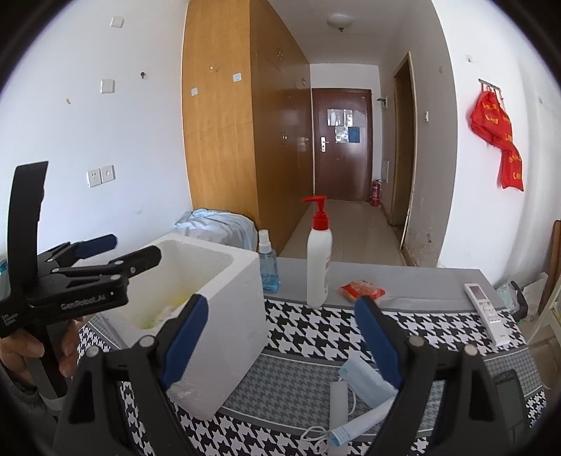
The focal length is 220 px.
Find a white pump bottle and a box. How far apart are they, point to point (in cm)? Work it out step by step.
White pump bottle: pixel (318, 259), depth ≈ 34.0 cm
Box: pixel (224, 309), depth ≈ 19.7 cm
Offset in the image plane ≈ 12.0 cm
Depth offset = 34.0 − 19.7 = 14.3 cm
Straight-line distance = √(offset in the image plane² + depth offset²) = √(12.0² + 14.3²) = 18.7 cm
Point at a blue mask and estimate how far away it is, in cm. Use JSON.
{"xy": [364, 386], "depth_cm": 20.4}
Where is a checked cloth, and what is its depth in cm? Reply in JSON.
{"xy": [308, 333], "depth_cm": 32.7}
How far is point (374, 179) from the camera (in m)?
3.412
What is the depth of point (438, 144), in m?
1.075
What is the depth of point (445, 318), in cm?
30.1
